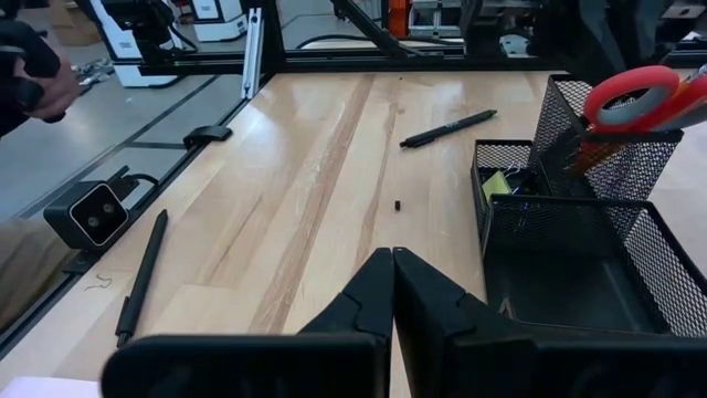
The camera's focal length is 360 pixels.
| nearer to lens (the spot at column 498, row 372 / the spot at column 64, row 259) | the spot at column 498, row 372 |
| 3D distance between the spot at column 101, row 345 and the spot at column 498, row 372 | 11.2 in |
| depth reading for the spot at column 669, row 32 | 11.2 in |
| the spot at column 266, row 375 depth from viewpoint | 1.4 in |
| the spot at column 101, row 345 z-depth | 9.4 in |
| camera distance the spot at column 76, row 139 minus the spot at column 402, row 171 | 75.1 in |
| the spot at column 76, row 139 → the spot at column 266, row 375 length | 113.9 in |
